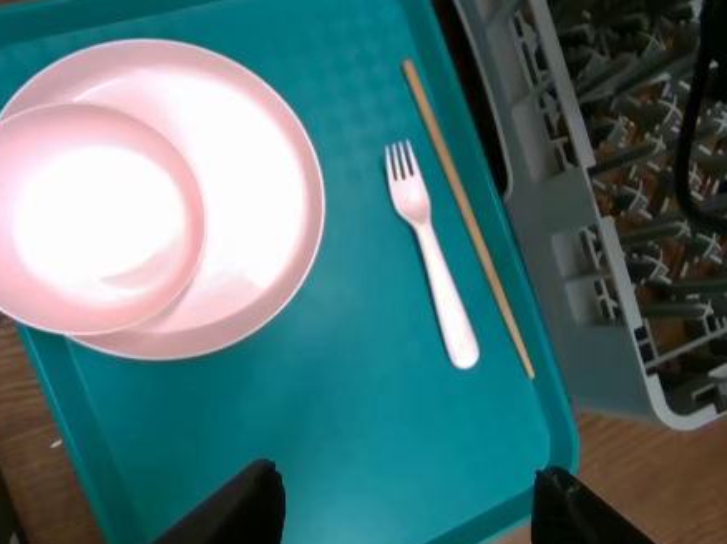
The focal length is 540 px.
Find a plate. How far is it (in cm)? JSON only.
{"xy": [163, 80], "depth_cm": 32.3}
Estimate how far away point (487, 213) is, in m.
0.380
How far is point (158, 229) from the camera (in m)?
0.322
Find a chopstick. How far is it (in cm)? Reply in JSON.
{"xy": [405, 65], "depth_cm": 37.1}
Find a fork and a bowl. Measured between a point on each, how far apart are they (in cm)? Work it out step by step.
Fork: at (410, 196), depth ≈ 36.6 cm
Bowl: at (78, 209), depth ≈ 30.9 cm
Offset across the image ≈ 19.2 cm
Depth offset = 36.6 - 30.9 = 5.7 cm
Distance = sqrt(offset across the image^2 + depth offset^2) = sqrt(19.2^2 + 5.7^2) = 20.0 cm
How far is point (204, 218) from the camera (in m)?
0.309
